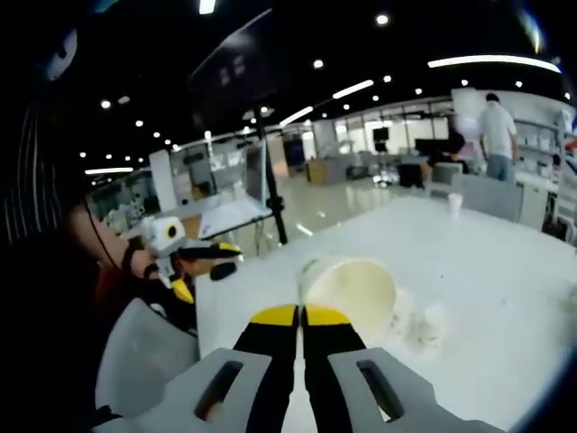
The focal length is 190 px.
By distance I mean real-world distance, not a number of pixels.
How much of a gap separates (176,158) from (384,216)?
23.131 feet

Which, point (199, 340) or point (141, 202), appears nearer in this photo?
point (199, 340)

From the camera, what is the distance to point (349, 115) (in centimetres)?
541.0

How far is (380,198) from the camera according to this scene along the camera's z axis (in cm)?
375.4

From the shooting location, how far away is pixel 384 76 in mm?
2813

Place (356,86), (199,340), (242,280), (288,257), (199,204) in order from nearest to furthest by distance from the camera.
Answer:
(199,340) < (242,280) < (288,257) < (199,204) < (356,86)

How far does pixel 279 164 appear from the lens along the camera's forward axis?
6.27m

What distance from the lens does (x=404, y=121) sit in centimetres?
470.1

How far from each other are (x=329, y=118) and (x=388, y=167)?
2.47 metres

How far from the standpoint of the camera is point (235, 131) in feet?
19.30

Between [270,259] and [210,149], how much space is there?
6482 mm

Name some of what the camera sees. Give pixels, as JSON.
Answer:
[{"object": "wide-mouthed cream paper cup", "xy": [350, 293]}, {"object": "white table", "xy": [486, 262]}]

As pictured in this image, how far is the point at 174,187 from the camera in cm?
576.2

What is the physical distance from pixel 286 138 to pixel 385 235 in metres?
5.99

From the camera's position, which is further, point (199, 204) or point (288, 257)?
point (199, 204)

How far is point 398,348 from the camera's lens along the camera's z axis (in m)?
0.25

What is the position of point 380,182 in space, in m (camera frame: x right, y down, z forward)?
(2.259, -1.020, 4.870)

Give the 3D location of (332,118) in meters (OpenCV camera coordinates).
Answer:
(1.126, -3.314, 5.594)
